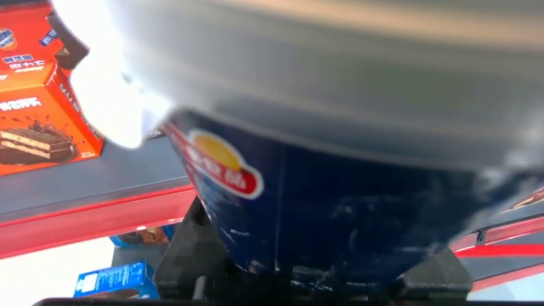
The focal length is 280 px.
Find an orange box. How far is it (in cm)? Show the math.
Location: (49, 137)
Opposite edges: (35, 64), (53, 165)
Apparent span = √((53 - 35)² + (165 - 64)²) = 103 px
Physical span ≈ 10.2 cm
Depth = focal length × physical span / apparent span = 280 × 10.2 / 103 = 27.7 cm
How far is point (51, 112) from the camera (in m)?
0.251
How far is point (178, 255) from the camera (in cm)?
7.1
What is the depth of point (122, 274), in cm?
51.1
